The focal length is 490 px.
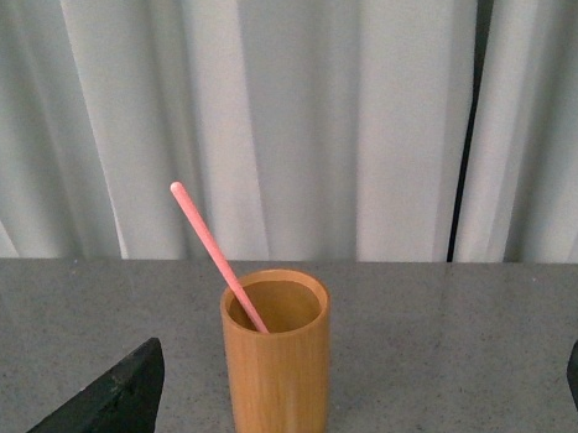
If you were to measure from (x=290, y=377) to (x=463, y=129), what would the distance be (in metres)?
0.36

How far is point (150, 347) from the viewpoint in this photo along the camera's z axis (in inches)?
3.80

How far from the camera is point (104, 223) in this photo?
0.70 meters

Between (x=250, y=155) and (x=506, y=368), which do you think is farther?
(x=250, y=155)

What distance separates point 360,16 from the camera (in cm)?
50.7

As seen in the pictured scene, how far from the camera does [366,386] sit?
17.49 inches

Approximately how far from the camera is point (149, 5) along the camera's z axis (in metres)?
0.55

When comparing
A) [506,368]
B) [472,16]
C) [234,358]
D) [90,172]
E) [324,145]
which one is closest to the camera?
[234,358]

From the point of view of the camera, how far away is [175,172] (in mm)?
638

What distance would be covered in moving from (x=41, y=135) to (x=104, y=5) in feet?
0.70

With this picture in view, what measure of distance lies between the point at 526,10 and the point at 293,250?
1.246 feet

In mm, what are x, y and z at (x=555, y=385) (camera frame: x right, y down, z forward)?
(248, 157, 436)

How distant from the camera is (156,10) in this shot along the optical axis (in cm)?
55.5

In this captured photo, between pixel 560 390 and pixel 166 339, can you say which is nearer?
pixel 560 390

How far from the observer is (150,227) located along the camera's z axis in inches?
25.78

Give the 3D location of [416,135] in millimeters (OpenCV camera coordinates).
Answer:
(144, -91, 555)

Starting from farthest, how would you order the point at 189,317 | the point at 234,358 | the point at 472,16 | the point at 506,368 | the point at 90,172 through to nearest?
the point at 90,172, the point at 189,317, the point at 472,16, the point at 506,368, the point at 234,358

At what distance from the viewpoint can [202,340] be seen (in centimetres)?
51.6

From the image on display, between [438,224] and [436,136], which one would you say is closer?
[436,136]

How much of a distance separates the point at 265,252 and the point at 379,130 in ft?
0.72

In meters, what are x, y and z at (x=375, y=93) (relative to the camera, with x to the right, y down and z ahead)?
(0.095, -0.133, 0.538)

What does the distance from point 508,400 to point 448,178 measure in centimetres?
26.4

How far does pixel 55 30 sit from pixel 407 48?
39.7cm
